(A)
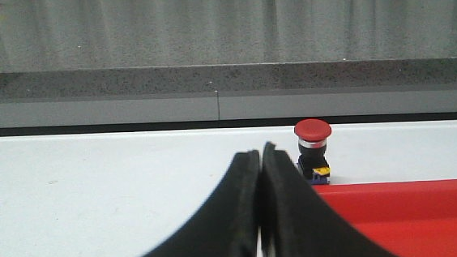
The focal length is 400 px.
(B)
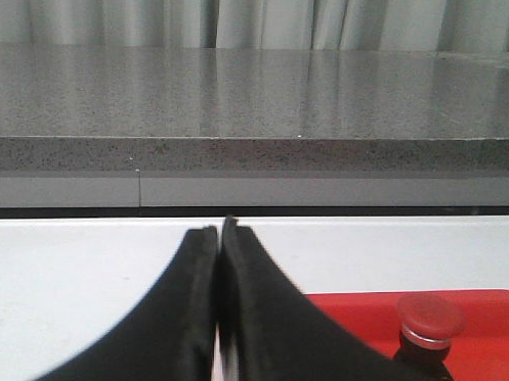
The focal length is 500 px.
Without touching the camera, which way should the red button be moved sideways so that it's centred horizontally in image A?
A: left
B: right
A
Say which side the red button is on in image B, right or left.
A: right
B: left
A
